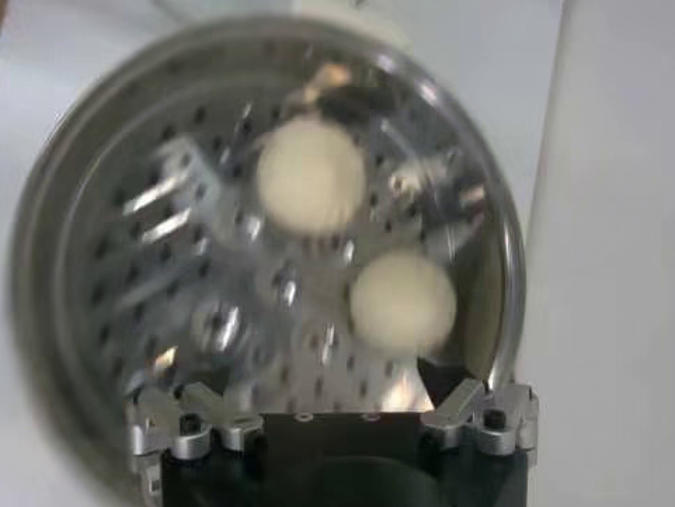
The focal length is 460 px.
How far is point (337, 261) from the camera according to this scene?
341mm

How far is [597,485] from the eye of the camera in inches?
23.04

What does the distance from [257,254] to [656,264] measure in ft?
1.712

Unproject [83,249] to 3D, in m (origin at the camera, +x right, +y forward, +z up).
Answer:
(-0.163, 0.285, 0.003)

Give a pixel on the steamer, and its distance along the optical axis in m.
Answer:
(132, 280), 0.294 m

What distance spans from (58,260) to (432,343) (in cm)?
24.7

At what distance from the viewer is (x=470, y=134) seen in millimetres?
304

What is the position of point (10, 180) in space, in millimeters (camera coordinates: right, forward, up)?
(-301, 403, 67)

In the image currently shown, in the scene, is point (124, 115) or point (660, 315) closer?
point (124, 115)

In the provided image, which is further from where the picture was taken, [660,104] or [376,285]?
[660,104]

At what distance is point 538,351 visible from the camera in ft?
1.853

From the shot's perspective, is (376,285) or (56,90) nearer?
(376,285)

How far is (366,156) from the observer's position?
355 millimetres

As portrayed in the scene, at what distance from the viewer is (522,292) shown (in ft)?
0.976

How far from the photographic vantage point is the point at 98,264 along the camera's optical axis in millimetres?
288

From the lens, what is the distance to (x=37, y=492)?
39.2cm

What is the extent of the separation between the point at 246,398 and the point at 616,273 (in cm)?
48.4

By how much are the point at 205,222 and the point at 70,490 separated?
0.979ft
